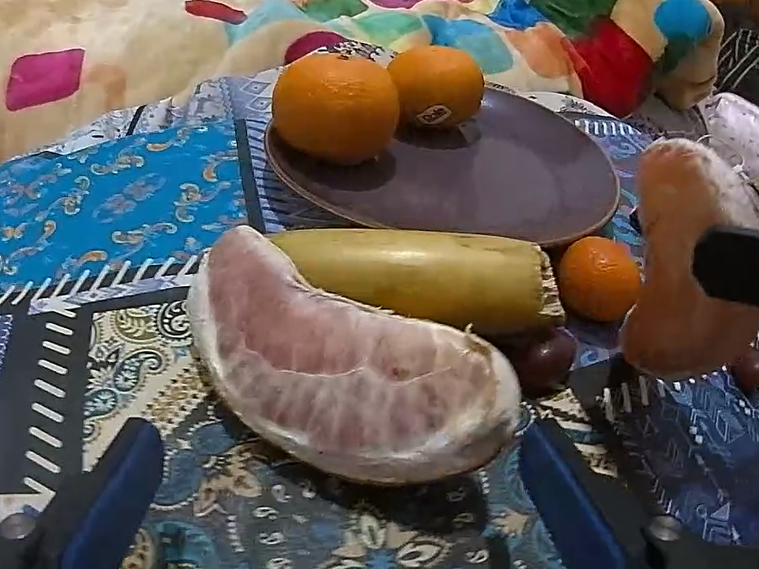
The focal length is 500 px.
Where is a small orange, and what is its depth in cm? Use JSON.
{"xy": [334, 104], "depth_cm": 22.4}
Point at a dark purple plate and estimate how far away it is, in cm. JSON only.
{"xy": [519, 170], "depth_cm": 27.1}
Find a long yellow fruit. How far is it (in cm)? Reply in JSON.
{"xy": [492, 284], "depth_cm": 16.1}
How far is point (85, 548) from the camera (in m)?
0.067
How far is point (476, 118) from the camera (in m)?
0.313
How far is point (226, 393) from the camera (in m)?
0.150
